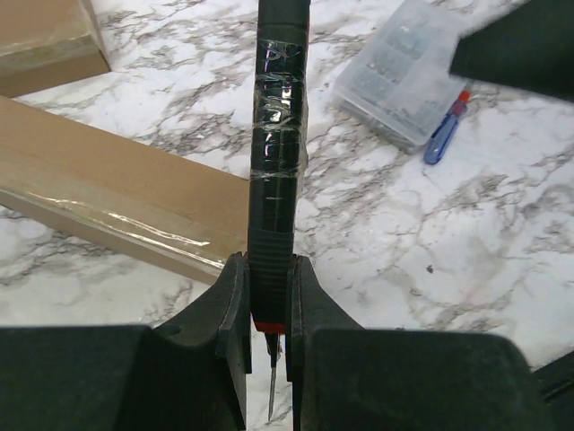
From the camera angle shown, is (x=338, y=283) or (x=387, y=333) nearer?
(x=387, y=333)

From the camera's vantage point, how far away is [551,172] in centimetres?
45.6

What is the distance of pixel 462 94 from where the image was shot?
46.6cm

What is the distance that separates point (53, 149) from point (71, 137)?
13 millimetres

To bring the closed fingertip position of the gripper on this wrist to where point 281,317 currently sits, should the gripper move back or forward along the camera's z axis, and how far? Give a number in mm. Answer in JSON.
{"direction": "back", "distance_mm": 66}

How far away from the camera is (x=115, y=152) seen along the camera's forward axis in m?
0.228

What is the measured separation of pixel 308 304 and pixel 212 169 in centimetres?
15.7

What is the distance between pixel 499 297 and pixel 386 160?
0.681 feet

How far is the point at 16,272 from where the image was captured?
375 millimetres

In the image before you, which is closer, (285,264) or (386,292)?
(285,264)

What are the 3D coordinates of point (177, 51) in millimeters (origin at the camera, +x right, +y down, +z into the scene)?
(-157, -234, 485)

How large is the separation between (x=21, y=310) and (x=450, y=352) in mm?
451

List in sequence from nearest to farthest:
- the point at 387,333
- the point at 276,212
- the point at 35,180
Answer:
the point at 387,333, the point at 276,212, the point at 35,180

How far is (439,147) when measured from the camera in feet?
1.434

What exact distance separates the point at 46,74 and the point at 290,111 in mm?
465

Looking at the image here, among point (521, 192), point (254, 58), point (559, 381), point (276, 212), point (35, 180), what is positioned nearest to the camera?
point (276, 212)

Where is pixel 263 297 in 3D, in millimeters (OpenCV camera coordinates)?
(-8, 23, 103)

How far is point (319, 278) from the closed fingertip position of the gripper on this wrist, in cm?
25.1

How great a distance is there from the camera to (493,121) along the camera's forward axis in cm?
47.7

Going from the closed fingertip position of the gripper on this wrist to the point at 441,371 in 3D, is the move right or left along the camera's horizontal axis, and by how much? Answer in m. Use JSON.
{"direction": "right", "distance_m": 0.020}

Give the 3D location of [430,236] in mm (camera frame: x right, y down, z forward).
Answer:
(167, 20, 417)

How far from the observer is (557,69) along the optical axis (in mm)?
110

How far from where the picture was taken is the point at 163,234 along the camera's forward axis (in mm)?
211

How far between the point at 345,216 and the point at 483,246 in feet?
0.555

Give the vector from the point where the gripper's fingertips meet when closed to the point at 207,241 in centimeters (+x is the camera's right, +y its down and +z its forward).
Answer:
(-4.3, -0.6, 6.2)

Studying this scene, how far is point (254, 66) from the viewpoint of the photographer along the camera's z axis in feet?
1.588

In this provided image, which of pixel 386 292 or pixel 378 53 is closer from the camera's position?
pixel 386 292
